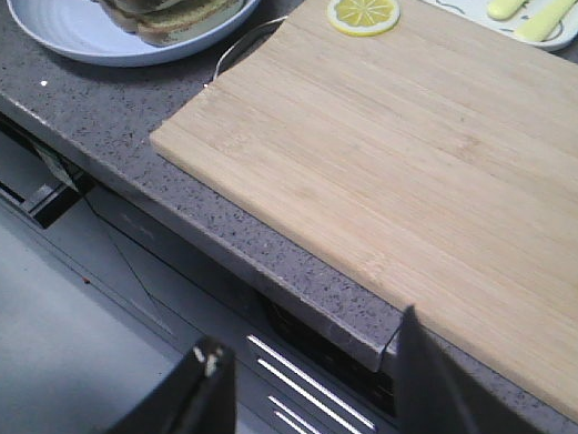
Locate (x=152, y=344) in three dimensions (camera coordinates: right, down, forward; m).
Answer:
(-0.296, 0.277, 1.194)

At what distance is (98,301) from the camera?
126.2 centimetres

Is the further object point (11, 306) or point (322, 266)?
point (11, 306)

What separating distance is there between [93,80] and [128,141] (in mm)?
77

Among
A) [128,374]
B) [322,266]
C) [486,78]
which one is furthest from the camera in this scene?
[128,374]

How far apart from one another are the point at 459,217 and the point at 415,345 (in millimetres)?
250

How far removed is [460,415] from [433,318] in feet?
0.77

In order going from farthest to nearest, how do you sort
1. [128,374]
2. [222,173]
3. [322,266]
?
[128,374]
[222,173]
[322,266]

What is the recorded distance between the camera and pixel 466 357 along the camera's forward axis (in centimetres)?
30.4

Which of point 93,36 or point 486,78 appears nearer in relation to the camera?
point 486,78

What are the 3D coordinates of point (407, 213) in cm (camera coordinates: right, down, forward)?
(7.4, -0.2, 34.0)

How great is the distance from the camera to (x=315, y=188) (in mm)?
355

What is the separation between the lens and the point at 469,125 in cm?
37.7

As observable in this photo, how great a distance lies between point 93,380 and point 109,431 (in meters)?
1.19

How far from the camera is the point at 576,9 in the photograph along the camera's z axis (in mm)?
453

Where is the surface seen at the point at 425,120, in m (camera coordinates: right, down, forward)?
(0.096, -0.068, 0.382)

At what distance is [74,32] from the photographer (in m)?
0.48

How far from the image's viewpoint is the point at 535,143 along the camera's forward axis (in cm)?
36.5

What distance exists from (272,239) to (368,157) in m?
0.09

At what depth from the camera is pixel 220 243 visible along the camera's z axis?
0.36 meters

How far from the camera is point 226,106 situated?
400 mm

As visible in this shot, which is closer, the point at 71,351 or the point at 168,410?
the point at 168,410

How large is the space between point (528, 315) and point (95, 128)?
1.067ft
